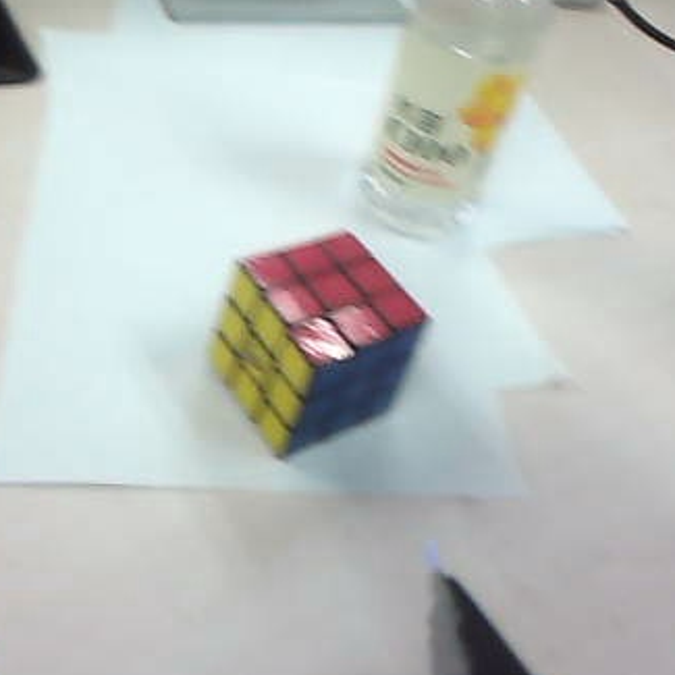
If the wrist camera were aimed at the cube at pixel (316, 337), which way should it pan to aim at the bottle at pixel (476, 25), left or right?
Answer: Right
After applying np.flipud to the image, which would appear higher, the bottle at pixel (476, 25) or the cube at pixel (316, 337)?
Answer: The cube
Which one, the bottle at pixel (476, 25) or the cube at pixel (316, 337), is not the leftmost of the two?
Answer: The bottle
